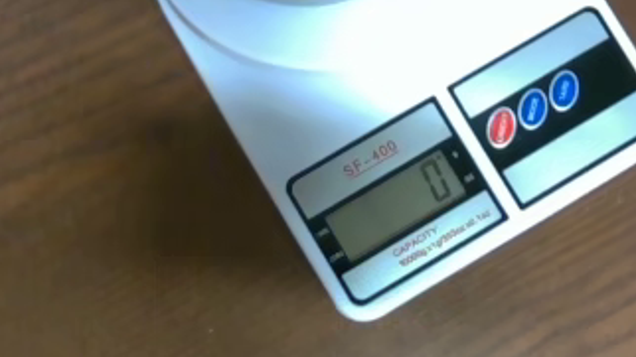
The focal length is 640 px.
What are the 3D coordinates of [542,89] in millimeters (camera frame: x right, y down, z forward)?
(87, -34, 249)

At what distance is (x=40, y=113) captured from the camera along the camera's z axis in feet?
0.936

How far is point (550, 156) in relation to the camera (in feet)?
0.803

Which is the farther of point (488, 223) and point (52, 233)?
point (52, 233)

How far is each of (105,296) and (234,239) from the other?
57 millimetres

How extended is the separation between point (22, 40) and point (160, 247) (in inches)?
4.54

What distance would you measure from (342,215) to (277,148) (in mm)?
36

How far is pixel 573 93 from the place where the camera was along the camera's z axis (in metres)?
0.248

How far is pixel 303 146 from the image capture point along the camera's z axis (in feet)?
0.812

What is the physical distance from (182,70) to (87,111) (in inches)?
1.75

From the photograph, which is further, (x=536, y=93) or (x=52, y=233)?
(x=52, y=233)

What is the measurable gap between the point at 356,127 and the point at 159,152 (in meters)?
0.087

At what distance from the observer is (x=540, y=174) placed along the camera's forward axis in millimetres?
244

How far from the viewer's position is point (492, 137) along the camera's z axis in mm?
246

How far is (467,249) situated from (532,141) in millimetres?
49

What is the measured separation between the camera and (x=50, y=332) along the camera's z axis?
259 millimetres

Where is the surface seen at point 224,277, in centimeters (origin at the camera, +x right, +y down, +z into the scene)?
(-3.8, 4.0, 25.9)

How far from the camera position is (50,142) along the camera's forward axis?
0.281 m

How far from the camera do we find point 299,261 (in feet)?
0.848

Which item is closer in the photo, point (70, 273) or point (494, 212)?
point (494, 212)

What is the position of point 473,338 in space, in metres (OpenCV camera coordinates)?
(0.061, 0.063, 0.244)
